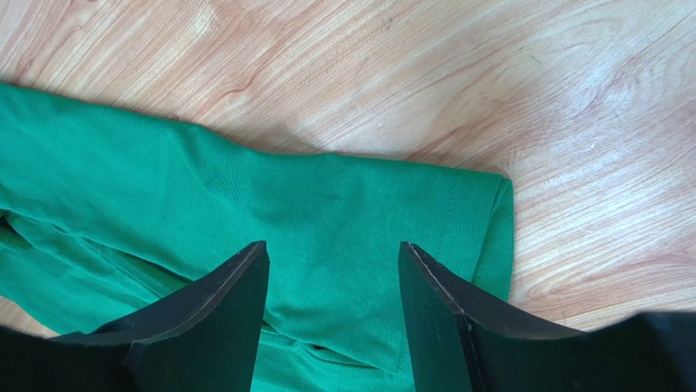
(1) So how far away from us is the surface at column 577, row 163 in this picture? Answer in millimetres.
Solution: Approx. 182mm
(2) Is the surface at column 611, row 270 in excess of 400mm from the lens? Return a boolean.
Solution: False
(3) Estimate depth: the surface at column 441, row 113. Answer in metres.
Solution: Approx. 0.197m
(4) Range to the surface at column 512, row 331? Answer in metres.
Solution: Approx. 0.065m
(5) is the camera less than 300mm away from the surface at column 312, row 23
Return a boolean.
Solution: True
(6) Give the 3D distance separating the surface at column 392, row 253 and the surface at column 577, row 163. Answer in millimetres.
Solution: Approx. 100mm
